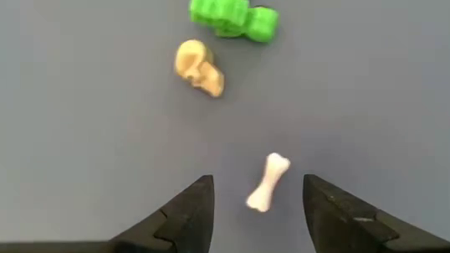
In image coordinates, is the end effector's position right of the cream skull? Answer yes or no. -> Yes
Looking at the picture, would you say the cream skull is left or right of the white bone? -> Left
Image-space vertical direction of the cream skull relative to the white bone: up or down? -> Up
